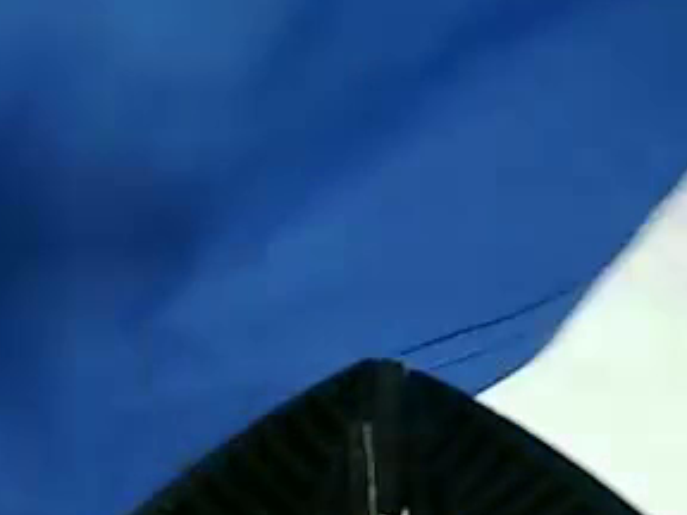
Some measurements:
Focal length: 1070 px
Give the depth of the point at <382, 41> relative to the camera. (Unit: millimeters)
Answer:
171
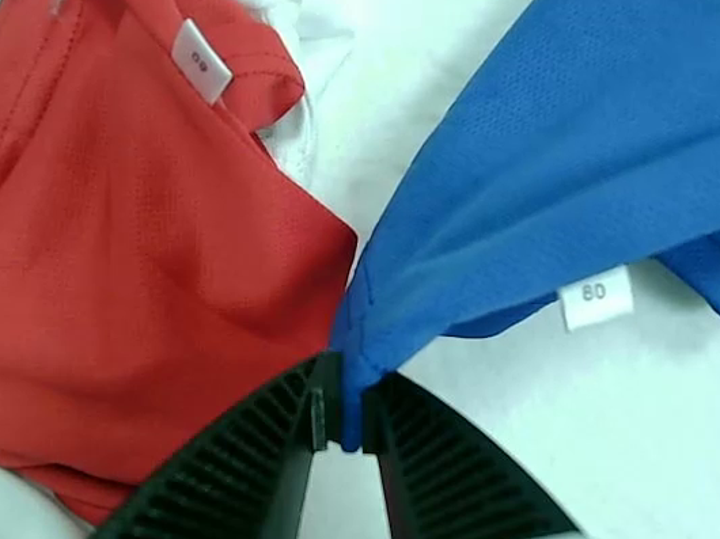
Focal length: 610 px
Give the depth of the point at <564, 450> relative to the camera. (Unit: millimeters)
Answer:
182
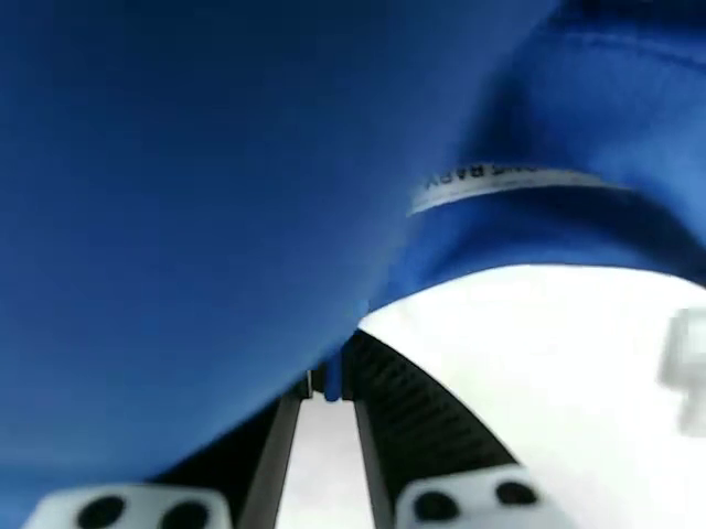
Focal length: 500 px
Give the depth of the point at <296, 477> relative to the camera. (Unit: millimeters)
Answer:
147
